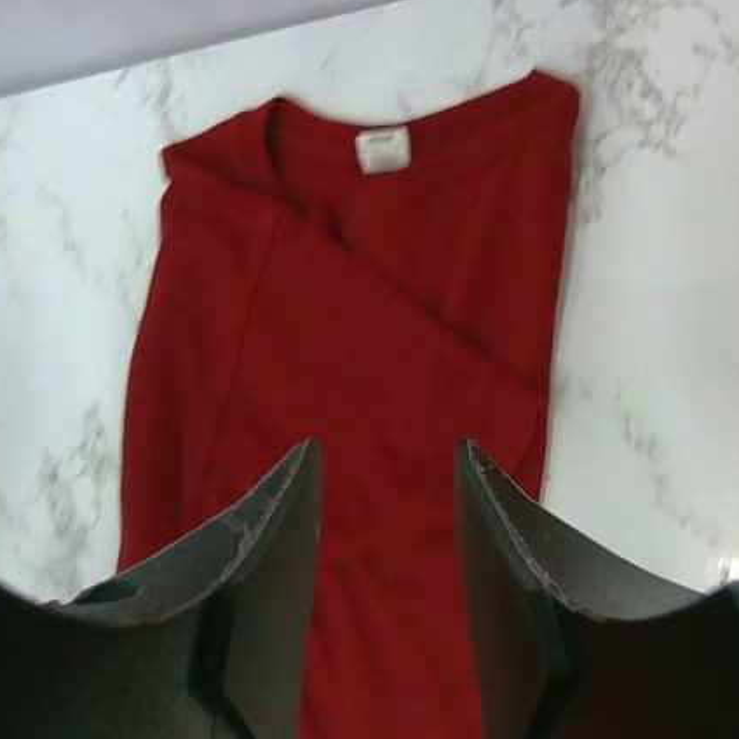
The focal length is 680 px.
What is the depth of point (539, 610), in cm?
6.6
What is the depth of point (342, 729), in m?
0.344
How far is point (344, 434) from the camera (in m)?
0.357
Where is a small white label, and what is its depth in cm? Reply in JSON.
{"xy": [384, 152], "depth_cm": 36.2}
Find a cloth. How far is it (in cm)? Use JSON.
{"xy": [337, 302], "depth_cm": 36.3}
